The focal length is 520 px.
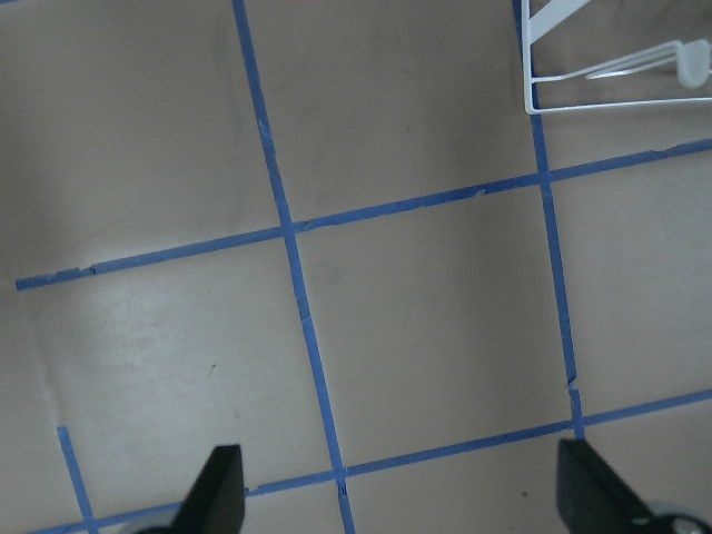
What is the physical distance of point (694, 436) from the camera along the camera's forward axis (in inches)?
20.19

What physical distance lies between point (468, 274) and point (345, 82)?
205 millimetres

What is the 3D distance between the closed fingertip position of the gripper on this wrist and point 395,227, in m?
0.326

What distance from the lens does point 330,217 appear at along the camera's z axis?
1.536ft

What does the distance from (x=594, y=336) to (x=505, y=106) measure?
232 mm

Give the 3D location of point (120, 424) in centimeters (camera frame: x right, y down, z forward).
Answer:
(-22.4, 14.8, 48.7)

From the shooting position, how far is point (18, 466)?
489 millimetres

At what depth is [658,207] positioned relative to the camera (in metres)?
0.478

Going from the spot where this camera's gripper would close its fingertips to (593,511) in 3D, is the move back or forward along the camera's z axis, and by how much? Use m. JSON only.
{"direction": "back", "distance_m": 0.038}

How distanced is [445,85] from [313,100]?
0.117 metres

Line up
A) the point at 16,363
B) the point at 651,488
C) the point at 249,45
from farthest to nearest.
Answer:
the point at 651,488, the point at 16,363, the point at 249,45

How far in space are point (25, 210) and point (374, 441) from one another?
1.253 feet

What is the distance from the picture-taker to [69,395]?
48.1cm

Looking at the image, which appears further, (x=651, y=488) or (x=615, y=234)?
(x=651, y=488)

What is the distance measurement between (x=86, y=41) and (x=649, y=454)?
64.9 cm

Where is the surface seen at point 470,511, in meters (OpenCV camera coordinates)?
(0.111, 0.243, 0.515)

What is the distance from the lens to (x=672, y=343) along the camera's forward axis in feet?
1.633

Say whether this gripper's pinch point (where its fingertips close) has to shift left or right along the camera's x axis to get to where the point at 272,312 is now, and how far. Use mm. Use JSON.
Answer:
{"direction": "left", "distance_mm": 92}

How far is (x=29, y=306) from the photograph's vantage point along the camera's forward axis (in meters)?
0.468

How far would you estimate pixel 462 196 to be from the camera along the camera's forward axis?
470 mm

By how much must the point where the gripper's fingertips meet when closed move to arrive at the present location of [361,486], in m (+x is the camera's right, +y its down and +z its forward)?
(-0.009, 0.157, 0.346)

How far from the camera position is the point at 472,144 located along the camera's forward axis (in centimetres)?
46.4

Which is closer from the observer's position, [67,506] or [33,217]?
[33,217]

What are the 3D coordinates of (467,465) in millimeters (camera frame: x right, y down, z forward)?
(107, 195, 508)

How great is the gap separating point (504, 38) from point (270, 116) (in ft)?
0.706

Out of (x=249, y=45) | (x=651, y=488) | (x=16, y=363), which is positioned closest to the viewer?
(x=249, y=45)

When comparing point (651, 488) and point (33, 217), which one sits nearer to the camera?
point (33, 217)
